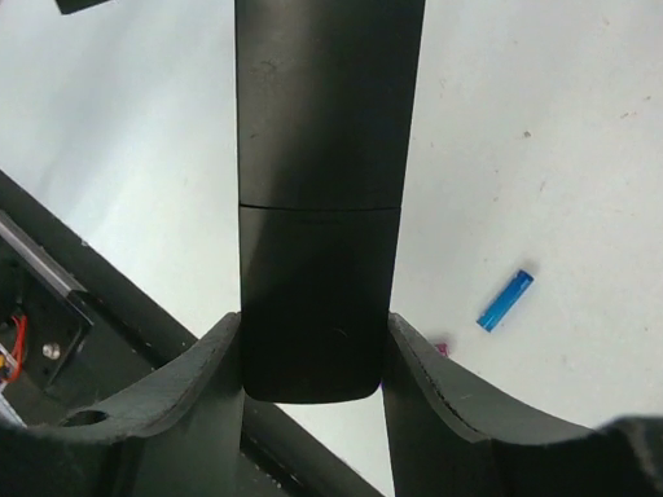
Operator: distance from camera to the spot at x=429, y=205?
Robot: About 34.8 cm.
Operator: Compute the norm of the vector from the spot at x=150, y=304 to the spot at x=380, y=325.
Robot: About 32.8 cm.
Operator: Between the spot at x=380, y=325 and the spot at x=264, y=469, which is at greater depth?
Robot: The spot at x=264, y=469.
Operator: Estimate depth: the spot at x=150, y=304.
Robot: About 41.8 cm.
Operator: In this picture, how far from the camera is the spot at x=314, y=192?
Robot: About 12.2 cm.
Operator: Tell me how far into the scene the spot at x=585, y=421 sits, measured from the camera.
Robot: About 28.9 cm.
Operator: Give me the depth of the spot at x=49, y=224.
Robot: About 47.9 cm.
Operator: Between the spot at x=314, y=192 and the spot at x=264, y=469, what's the distance?
Robot: About 28.7 cm.
